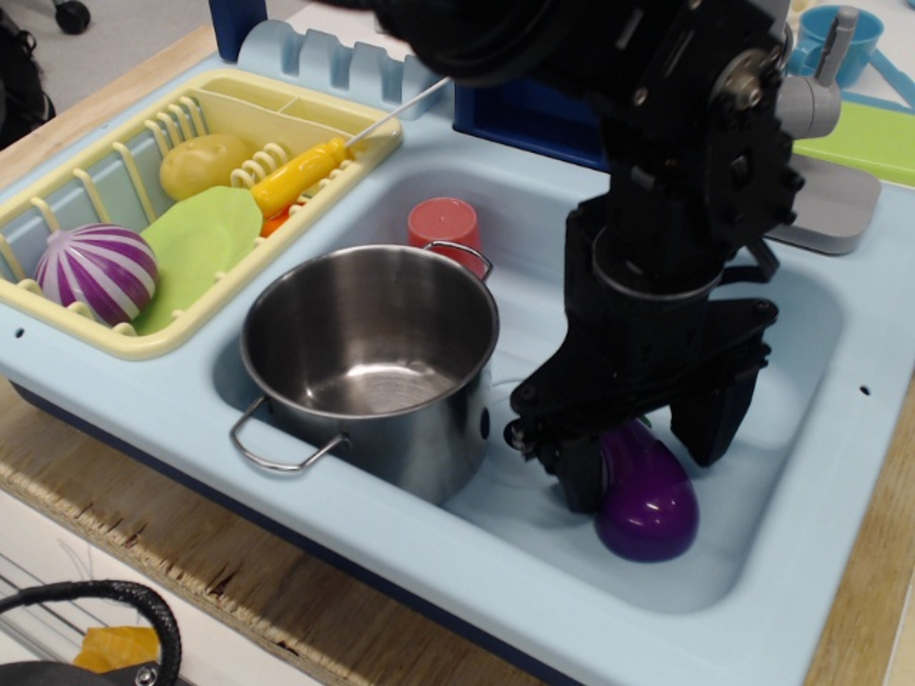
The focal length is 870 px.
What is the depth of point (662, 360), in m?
0.286
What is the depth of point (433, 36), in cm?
16.2
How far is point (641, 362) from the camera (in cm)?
28.2
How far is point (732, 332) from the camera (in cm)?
30.2
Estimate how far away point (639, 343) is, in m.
0.275
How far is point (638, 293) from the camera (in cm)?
25.6
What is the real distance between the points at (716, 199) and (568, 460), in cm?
10.9
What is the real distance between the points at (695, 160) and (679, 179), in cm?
1.0
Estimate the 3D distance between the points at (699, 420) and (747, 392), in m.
0.028
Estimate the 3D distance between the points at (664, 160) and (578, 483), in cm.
12.2
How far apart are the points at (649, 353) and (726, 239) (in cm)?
5.2
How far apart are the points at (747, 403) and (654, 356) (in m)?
0.060
